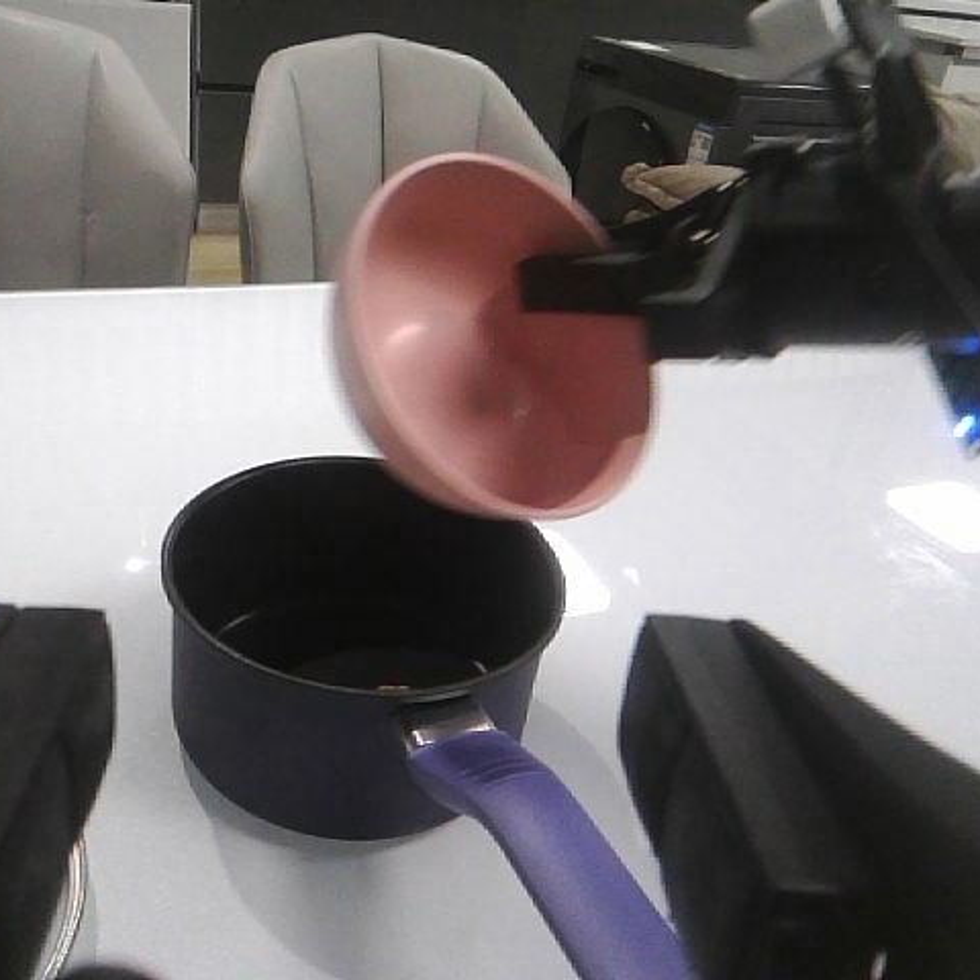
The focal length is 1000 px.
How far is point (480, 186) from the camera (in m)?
0.362
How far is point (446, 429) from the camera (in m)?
0.375
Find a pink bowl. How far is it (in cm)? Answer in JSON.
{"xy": [505, 409], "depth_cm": 39.0}
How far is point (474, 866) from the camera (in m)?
0.395
